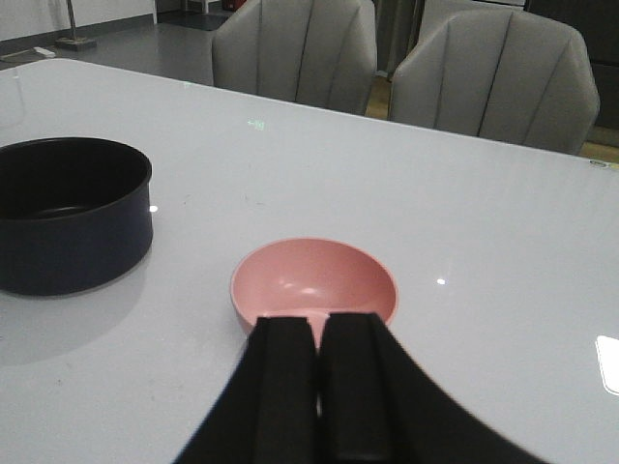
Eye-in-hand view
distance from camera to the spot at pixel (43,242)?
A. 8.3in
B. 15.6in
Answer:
B.
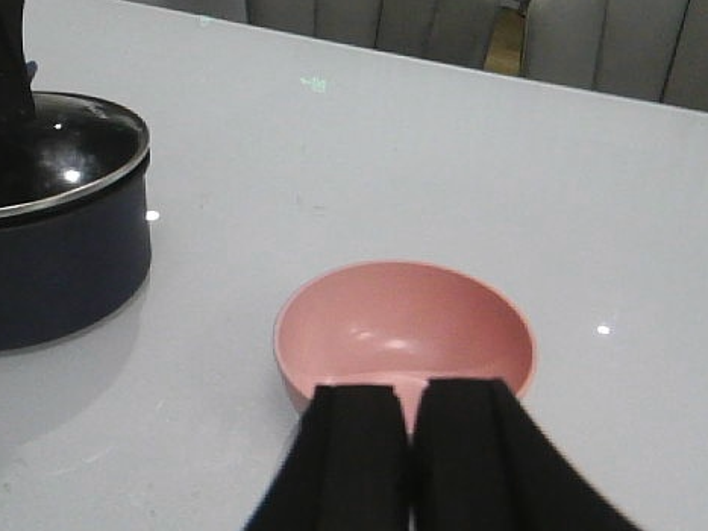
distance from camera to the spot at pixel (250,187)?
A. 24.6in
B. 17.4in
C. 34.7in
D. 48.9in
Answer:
A.
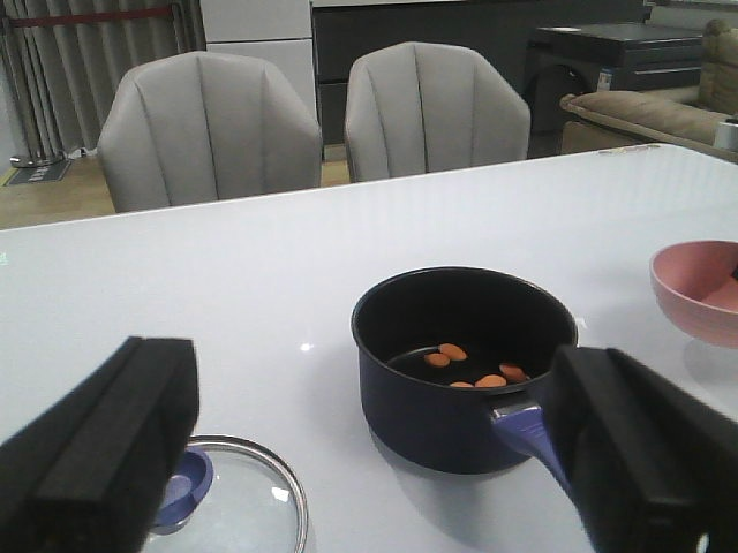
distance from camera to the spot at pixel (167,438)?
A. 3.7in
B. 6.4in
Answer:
A.
